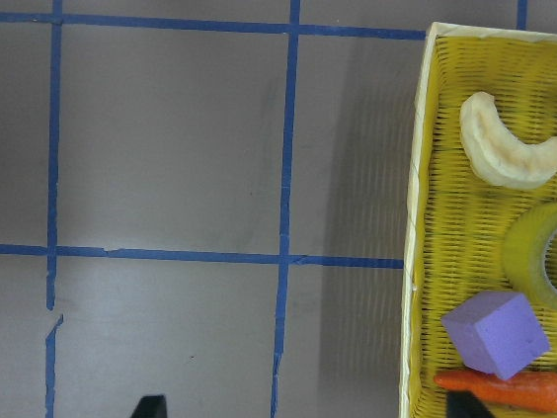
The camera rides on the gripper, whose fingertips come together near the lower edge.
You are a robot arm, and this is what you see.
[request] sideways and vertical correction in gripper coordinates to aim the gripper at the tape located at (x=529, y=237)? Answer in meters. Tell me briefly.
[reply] The gripper should go 0.236 m right and 0.029 m up.
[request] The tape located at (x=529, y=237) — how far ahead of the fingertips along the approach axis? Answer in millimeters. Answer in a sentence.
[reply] The approach depth from the fingertips to the tape located at (x=529, y=237) is about 287 mm.
